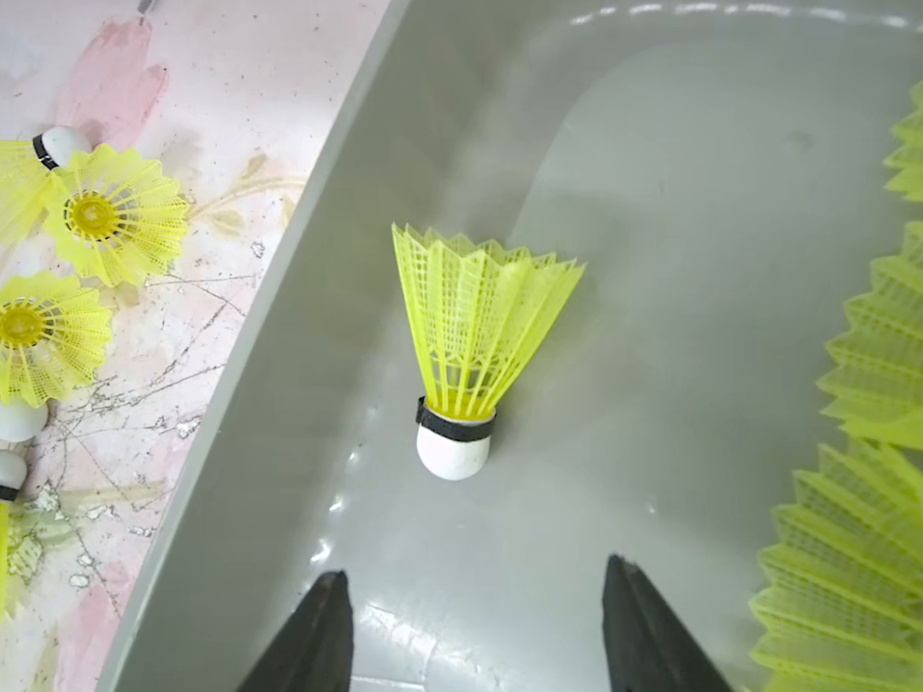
### After exchanging the two side halves of this picture, would the left half contain the neon-yellow shuttlecock @ (115, 223)?
a: no
b: yes
a: no

### If you were aiming the camera, would you swing it right or left to put the near-end shuttlecock @ (36, 332) dead centre?
a: right
b: left
b: left

